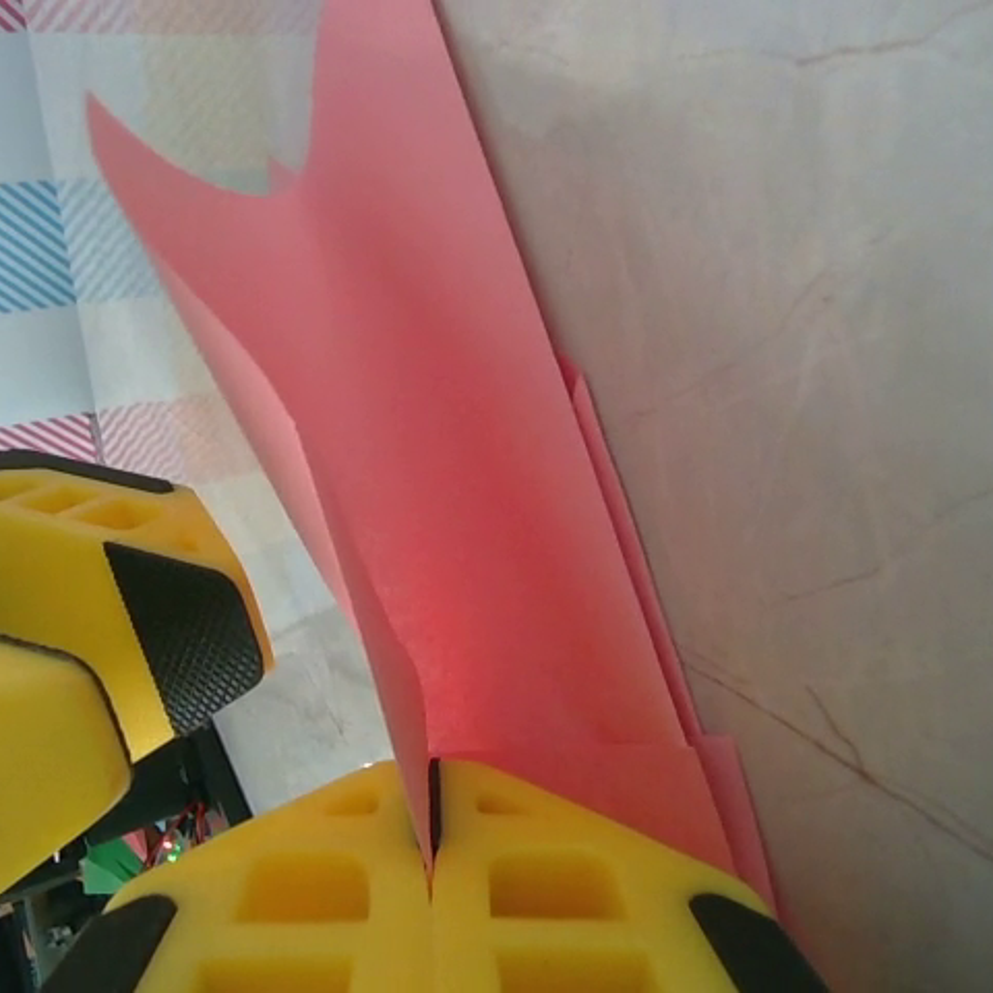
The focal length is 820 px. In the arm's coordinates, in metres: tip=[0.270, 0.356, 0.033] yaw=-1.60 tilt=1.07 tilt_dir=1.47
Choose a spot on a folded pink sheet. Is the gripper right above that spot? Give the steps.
Folded pink sheet: at (449, 520)
Spot straight below the gripper: (530, 764)
Gap right in the image ≈ -0.019 m
Gap up in the image ≈ 0.025 m
Image right, in the arm's axes = (cos(yaw), sin(yaw)) = (cos(-1.60), sin(-1.60)) = (-0.029, -1.000)
Image up, in the arm's axes = (-sin(yaw), cos(yaw)) = (1.000, -0.029)
Move = gap right × image right + gap up × image up = -0.019 × (-0.029, -1.000) + 0.025 × (1.000, -0.029) = (0.026, 0.018) m
New position = tip + move = (0.270, 0.356) + (0.026, 0.018) = (0.296, 0.374) m
Distance to move = √(0.026² + 0.018²) = 0.032 m
Lined up (within 0.02 m)? 0.032 ≥ 0.02, so no
